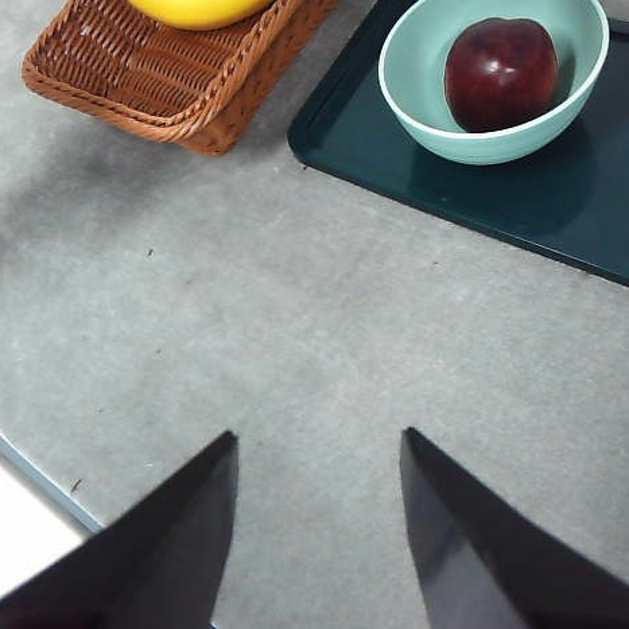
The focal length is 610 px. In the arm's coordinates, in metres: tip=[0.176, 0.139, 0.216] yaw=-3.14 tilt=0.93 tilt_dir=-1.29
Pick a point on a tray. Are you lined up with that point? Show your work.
Tray: pixel (628, 186)
Spot straight below the gripper: (461, 562)
Error right in the picture ≈ 0.110 m
Error up in the picture ≈ 0.185 m
Picture right, in the arm's axes = (cos(yaw), sin(yaw)) = (cos(-3.14), sin(-3.14)) = (-1.000, -0.002)
Picture up, in the arm's axes = (-sin(yaw), cos(yaw)) = (0.002, -1.000)
Move = error right × picture right + error up × picture up = 0.110 × (-1.000, -0.002) + 0.185 × (0.002, -1.000) = (-0.110, -0.185) m
Target = tip + move = (0.176, 0.139) + (-0.110, -0.185) = (0.066, -0.046) m
Length of the move = √((-0.110)² + (-0.185)²) = 0.215 m
Lined up (within 0.02 m)? 0.215 ≥ 0.02, so no
